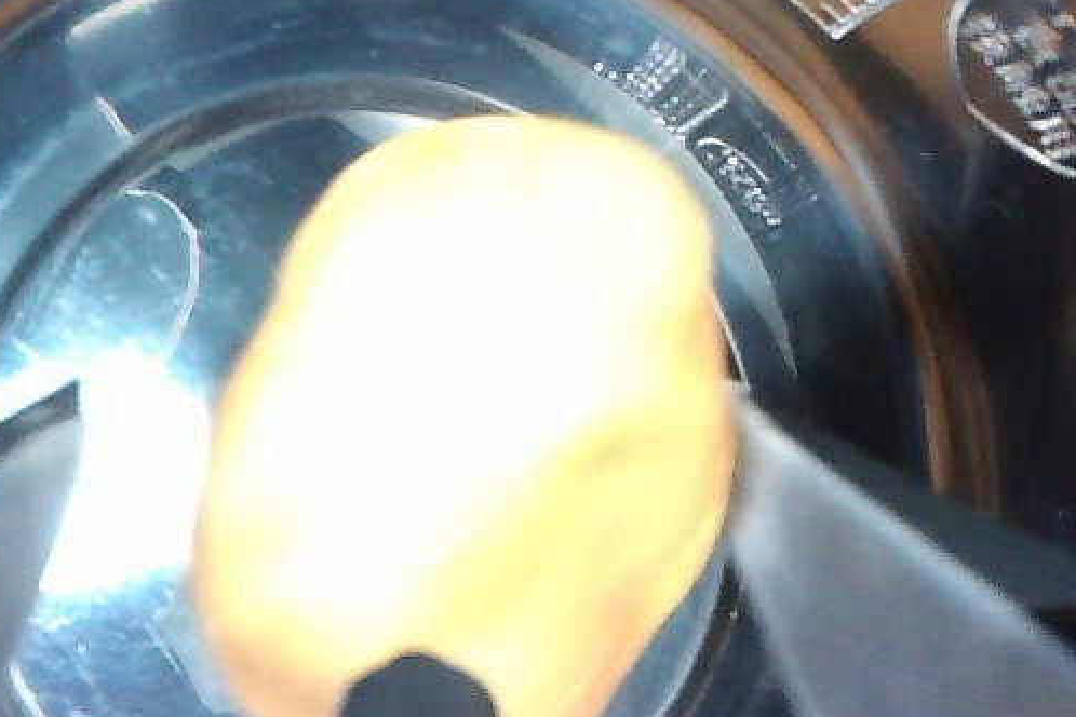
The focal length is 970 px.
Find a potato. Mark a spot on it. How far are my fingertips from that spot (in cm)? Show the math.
Where the fingertips would meet: at (400, 403), depth ≈ 13.4 cm
Potato: at (472, 424), depth ≈ 9.8 cm
Ahead = object depth − fingertip depth = 9.8 − 13.4 = -3.6 cm
Right of the fingertips ≈ 0.7 cm
Down from the fingertips ≈ -0.5 cm
Total distance = √(ahead² + right² + down²) = √((-3.6)² + 0.7² + (-0.5)²) = 3.7 cm
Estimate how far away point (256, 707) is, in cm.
10.2
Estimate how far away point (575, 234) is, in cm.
10.4
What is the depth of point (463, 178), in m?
0.10
